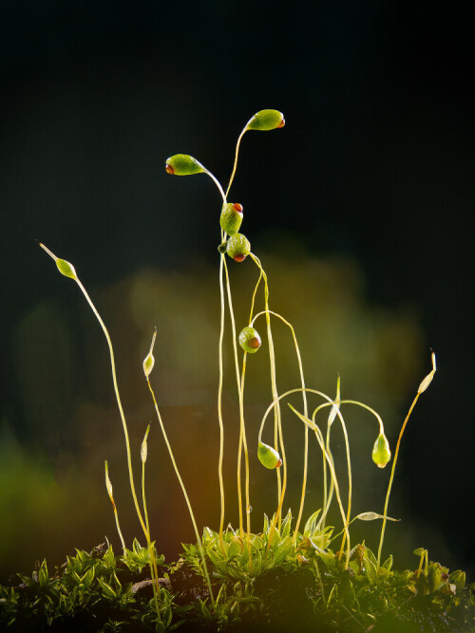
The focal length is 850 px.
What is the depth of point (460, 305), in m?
0.078
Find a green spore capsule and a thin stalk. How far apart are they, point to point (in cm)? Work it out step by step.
Green spore capsule: at (183, 165), depth ≈ 5.9 cm
Thin stalk: at (240, 421), depth ≈ 6.5 cm
Offset in the image plane ≈ 1.9 cm
Depth offset = 6.5 - 5.9 = 0.6 cm
Total distance = √(offset in the image plane² + depth offset²) = √(1.9² + 0.6²) = 2.0 cm
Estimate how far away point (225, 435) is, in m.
0.077
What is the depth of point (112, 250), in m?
0.078
